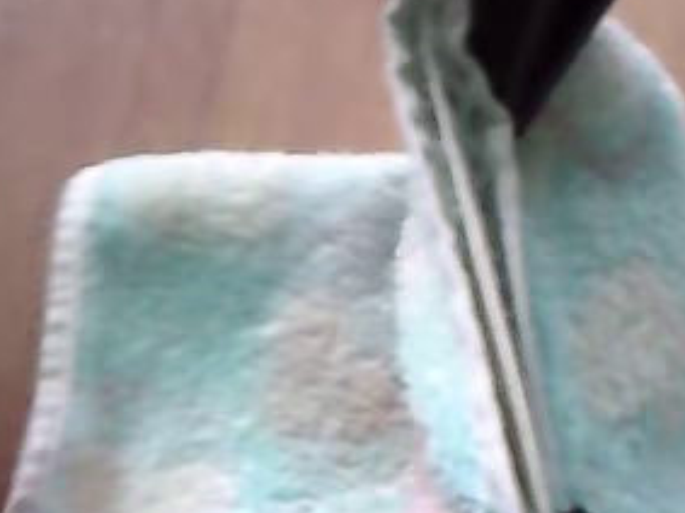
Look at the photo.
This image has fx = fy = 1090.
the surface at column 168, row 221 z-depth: 266 mm
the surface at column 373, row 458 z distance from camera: 244 mm
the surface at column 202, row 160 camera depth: 277 mm
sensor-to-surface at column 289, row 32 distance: 285 mm
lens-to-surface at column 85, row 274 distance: 263 mm
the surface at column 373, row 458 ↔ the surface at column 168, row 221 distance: 74 mm
